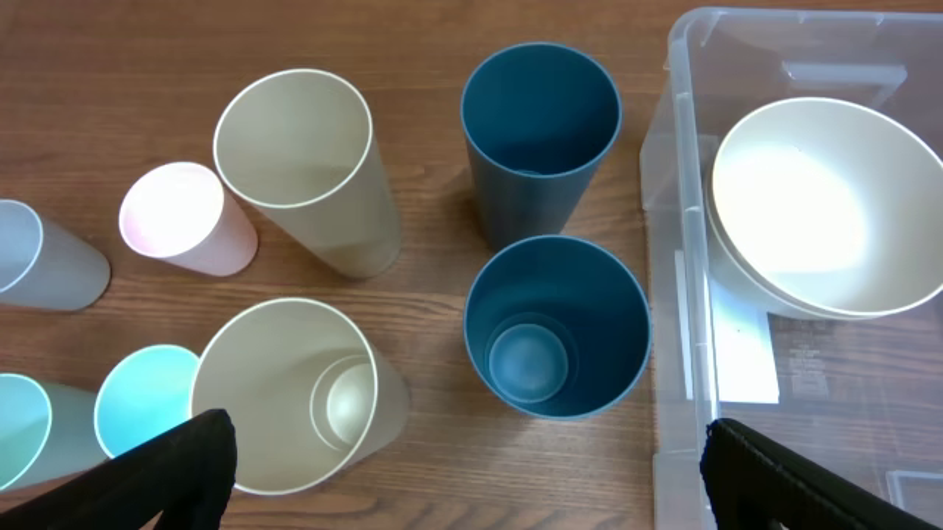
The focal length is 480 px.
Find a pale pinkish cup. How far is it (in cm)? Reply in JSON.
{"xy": [184, 225], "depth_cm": 36.5}
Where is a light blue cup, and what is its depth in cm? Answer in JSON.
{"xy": [142, 404], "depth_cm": 33.6}
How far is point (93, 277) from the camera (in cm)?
39.8
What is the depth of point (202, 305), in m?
0.411
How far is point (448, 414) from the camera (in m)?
0.377
